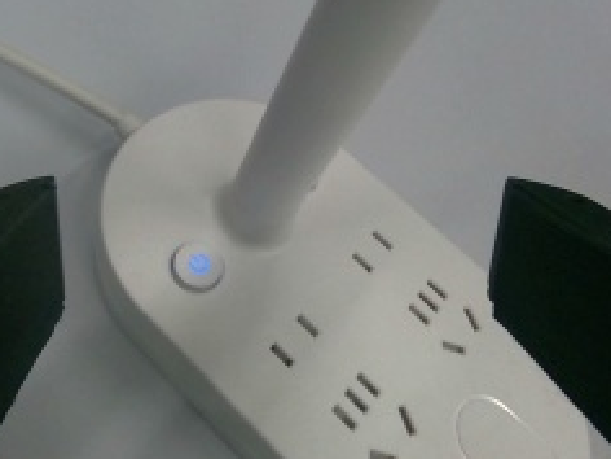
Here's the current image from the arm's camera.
What's the actual width across the round button seen at (195, 263)? Answer in a sentence.
Answer: It's about 1.6 cm across.
the depth at the round button seen at (195, 263)? Answer in a sentence.
Answer: I'd estimate 17.0 cm.
